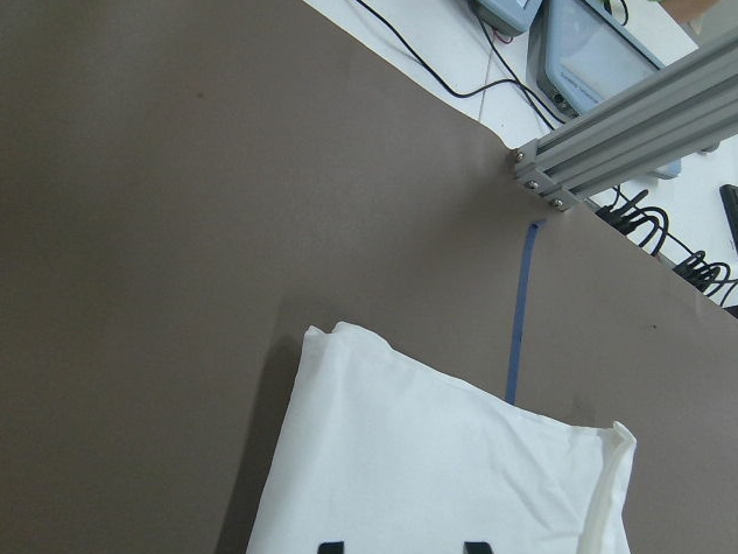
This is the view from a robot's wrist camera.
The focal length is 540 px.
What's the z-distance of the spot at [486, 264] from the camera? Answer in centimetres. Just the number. 42.1
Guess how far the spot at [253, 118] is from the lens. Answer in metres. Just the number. 0.336
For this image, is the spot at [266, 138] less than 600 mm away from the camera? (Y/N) Y
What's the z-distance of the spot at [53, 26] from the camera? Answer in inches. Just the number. 11.1
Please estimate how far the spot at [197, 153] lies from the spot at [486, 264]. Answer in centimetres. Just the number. 22.8
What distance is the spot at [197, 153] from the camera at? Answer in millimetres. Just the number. 309
